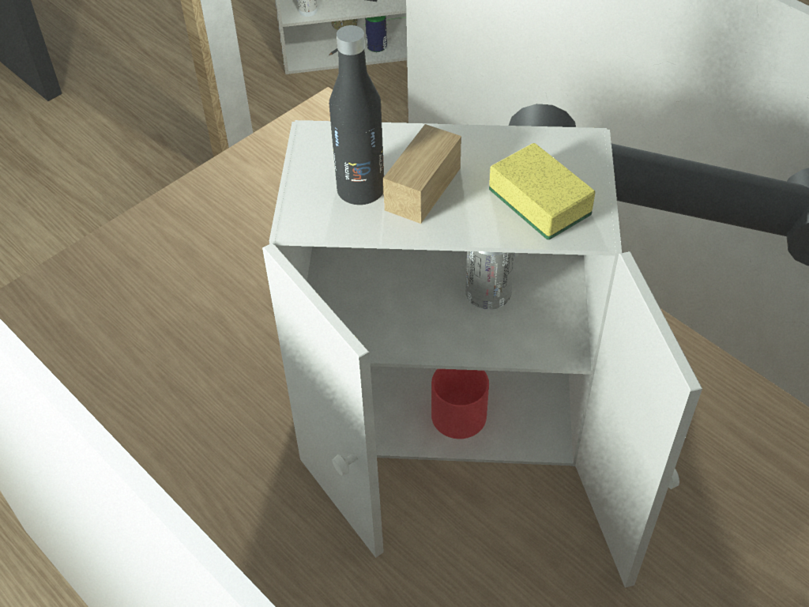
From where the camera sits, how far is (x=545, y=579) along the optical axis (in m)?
1.497

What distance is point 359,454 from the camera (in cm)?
133.5

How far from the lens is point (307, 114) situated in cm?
215.3

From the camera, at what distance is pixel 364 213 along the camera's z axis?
1.291 metres

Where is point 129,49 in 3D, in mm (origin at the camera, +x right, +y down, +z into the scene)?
(-893, -826, 3430)

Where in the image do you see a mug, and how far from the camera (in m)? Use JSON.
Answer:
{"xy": [459, 393], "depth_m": 1.691}

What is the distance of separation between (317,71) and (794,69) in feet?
6.407

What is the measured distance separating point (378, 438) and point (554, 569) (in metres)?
0.335

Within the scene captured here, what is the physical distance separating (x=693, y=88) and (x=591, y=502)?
0.738 meters

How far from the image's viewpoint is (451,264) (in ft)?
5.100

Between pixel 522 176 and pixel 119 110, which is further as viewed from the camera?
pixel 119 110

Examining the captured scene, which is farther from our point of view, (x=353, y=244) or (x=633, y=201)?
(x=633, y=201)

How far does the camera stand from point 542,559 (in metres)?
1.517

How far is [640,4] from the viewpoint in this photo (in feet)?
5.865

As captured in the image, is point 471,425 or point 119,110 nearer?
point 471,425

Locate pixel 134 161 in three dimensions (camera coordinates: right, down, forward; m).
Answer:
(-0.789, -0.415, 3.086)

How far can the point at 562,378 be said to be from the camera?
171.1 cm

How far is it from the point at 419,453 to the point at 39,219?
1741mm

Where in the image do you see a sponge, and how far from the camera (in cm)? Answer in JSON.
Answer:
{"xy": [541, 190], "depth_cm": 125.4}
